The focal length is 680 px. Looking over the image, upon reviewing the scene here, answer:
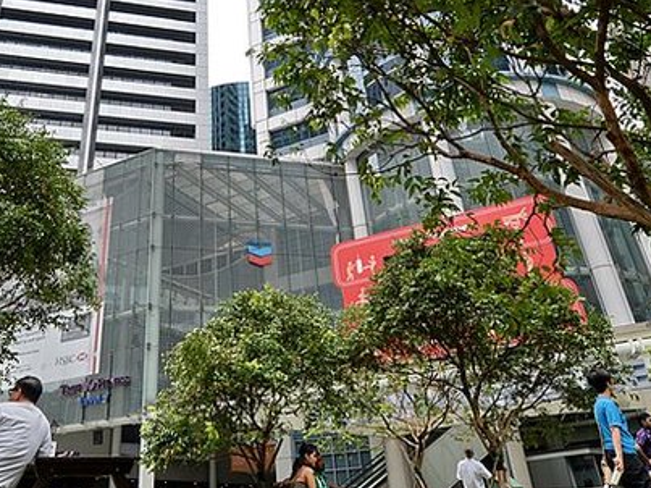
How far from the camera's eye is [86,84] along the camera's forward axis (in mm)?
55358

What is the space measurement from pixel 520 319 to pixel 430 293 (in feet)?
20.9

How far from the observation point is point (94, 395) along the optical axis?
77.1 ft

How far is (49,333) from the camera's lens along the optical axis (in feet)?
80.8

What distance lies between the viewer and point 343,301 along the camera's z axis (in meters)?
27.4

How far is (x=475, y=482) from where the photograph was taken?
43.2 feet

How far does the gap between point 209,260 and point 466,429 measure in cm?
1217

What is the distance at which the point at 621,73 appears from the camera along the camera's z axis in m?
4.55

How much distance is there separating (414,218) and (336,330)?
1559cm

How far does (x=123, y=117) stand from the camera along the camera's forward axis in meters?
55.7

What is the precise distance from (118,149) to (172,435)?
147ft

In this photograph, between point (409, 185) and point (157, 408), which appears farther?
point (157, 408)

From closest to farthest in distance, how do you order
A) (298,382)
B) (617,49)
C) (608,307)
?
(617,49), (298,382), (608,307)

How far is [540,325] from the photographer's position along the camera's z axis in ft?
36.0

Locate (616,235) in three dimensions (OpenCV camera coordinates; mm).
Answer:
(10981, -430, 27731)

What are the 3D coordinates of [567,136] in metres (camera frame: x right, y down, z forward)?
(1.65, -0.76, 4.91)

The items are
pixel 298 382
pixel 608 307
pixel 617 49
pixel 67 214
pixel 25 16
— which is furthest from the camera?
pixel 25 16

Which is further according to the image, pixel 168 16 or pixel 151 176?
pixel 168 16

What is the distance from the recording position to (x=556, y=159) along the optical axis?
524cm

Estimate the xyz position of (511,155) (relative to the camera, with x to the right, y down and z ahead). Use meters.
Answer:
(1.25, -0.62, 4.83)

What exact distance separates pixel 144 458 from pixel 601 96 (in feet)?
37.7

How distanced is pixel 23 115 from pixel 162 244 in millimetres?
18620

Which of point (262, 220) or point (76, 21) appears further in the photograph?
point (76, 21)
